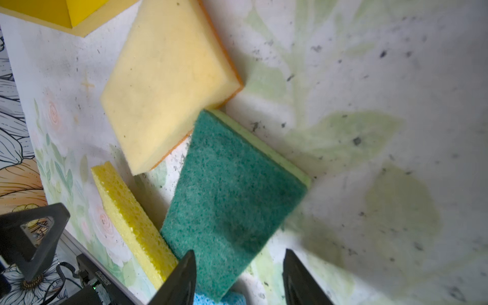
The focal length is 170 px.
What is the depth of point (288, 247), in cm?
11.0
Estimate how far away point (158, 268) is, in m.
0.132
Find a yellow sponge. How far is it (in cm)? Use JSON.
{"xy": [146, 244], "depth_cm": 13.7}
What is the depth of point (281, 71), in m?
0.089
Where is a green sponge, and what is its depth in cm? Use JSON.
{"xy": [241, 187], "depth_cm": 9.6}
